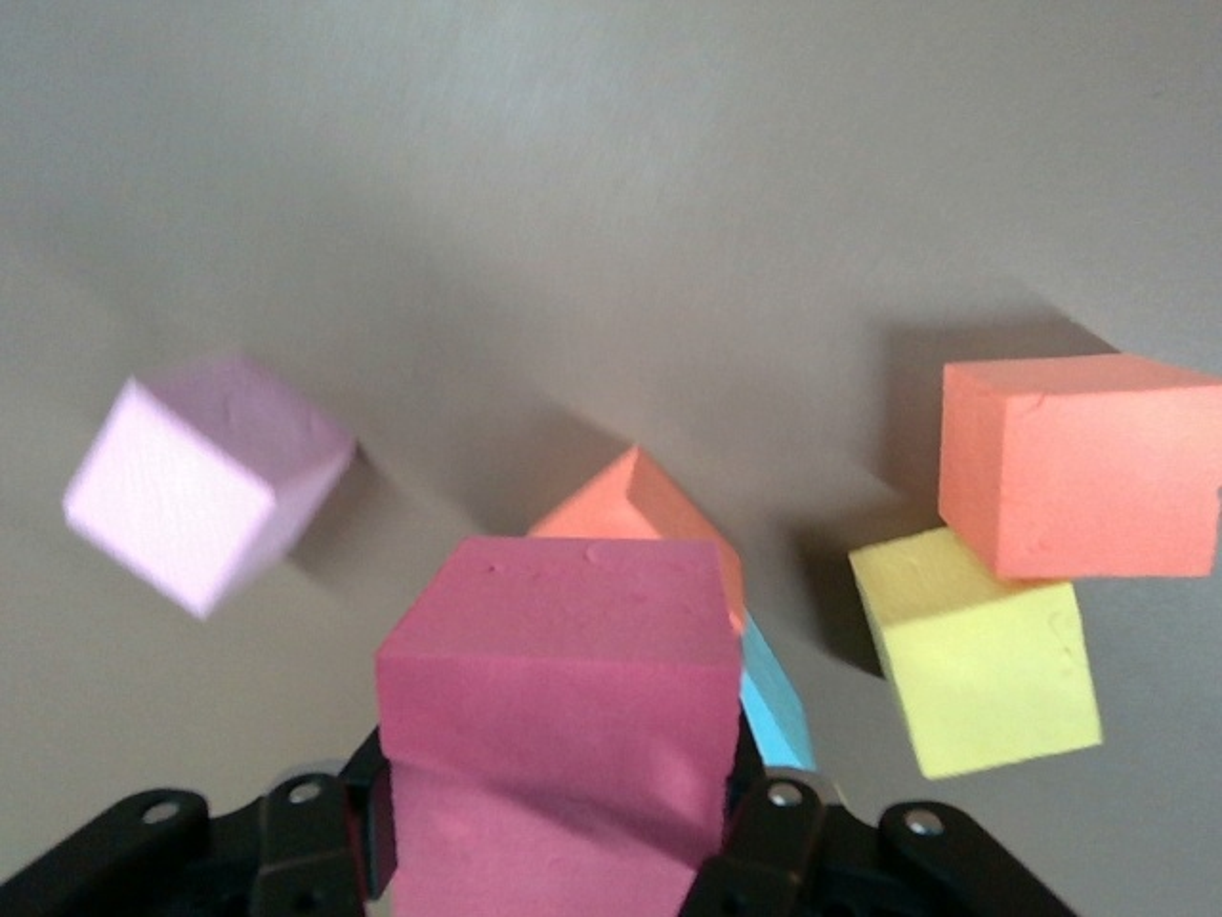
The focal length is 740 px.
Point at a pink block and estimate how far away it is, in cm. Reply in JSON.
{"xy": [210, 467], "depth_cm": 24.7}
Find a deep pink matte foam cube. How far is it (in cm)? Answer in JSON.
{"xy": [562, 673], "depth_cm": 11.8}
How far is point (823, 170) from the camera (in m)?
0.26
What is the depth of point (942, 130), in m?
0.25
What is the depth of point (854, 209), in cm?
25.8
